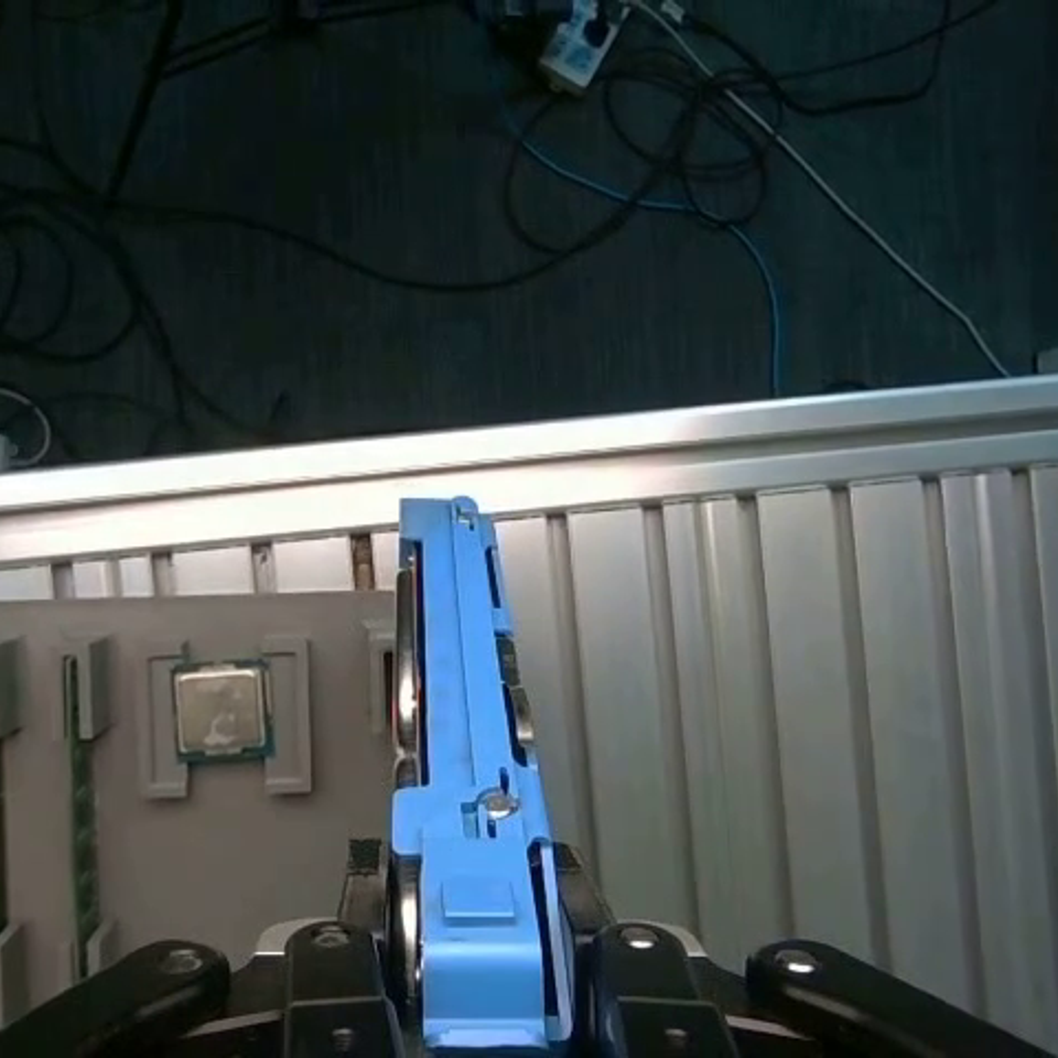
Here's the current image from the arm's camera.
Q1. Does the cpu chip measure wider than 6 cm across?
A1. No

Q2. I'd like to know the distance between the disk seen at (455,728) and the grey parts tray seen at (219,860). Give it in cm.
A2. The distance separating the disk and the grey parts tray is roughly 22.5 cm.

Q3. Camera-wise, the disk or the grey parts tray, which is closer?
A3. Of the grey parts tray and the disk, the one nearer the lens is the disk.

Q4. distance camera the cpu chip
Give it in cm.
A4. The cpu chip appears at a camera distance of 33.0 cm.

